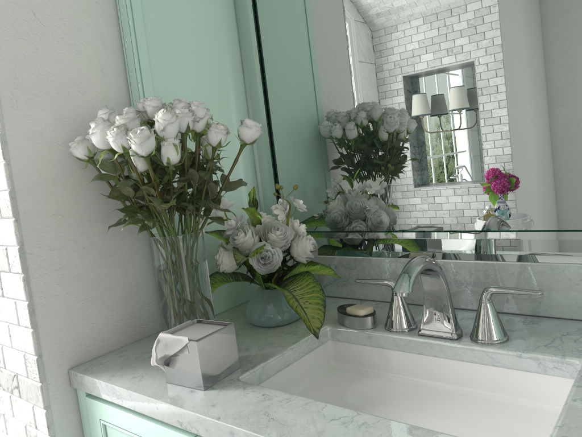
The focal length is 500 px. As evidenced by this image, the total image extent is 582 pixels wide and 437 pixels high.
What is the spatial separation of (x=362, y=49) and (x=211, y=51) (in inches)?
19.3

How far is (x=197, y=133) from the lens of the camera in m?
1.18

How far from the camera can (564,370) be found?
99cm

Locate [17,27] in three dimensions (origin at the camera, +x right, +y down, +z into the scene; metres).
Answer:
(-0.65, -0.41, 1.20)

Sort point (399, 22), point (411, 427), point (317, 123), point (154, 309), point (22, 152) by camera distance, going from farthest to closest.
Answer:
point (317, 123) → point (154, 309) → point (399, 22) → point (22, 152) → point (411, 427)

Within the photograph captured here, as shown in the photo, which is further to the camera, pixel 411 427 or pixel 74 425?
pixel 74 425

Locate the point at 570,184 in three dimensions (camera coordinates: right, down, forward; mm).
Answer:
(642, -30, 1154)

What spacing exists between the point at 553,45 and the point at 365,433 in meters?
0.92

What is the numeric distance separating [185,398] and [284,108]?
952 mm

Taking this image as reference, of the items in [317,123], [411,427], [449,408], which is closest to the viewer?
[411,427]

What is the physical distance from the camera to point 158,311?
4.84ft

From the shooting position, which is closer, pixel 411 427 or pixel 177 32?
pixel 411 427

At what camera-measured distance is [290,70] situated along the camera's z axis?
161 centimetres

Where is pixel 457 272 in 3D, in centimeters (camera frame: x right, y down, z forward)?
(44, 20, 134)

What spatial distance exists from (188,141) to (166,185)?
381 mm

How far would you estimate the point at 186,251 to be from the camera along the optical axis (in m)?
1.21

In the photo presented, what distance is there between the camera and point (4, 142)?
1.17 m

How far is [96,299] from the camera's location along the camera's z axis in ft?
4.36

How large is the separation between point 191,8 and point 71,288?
0.89 meters

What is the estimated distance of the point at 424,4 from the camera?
1309 millimetres

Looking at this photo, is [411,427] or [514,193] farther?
[514,193]

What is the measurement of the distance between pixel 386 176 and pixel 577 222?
0.49 m

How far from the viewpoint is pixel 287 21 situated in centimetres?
159
